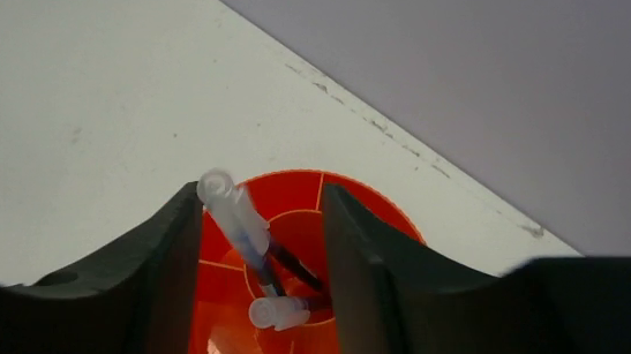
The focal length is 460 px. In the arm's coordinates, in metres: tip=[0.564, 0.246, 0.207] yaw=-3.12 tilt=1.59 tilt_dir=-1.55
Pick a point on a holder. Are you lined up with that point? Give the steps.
Holder: at (378, 201)
Going straight down, the gripper lands at: (270, 336)
Offset right in the picture ≈ 0.068 m
Offset up in the picture ≈ 0.070 m
Picture right, in the arm's axes = (cos(yaw), sin(yaw)) = (cos(-3.12), sin(-3.12)) = (-1.000, -0.022)
Picture up, in the arm's axes = (-sin(yaw), cos(yaw)) = (0.022, -1.000)
Move = offset right × picture right + offset up × picture up = 0.068 × (-1.000, -0.022) + 0.070 × (0.022, -1.000) = (-0.066, -0.071) m
Goal = tip + move = (0.564, 0.246) + (-0.066, -0.071) = (0.498, 0.175) m
Length of the move = √((-0.066)² + (-0.071)²) = 0.097 m
Lined up (within 0.02 m)? 0.097 ≥ 0.02, so no
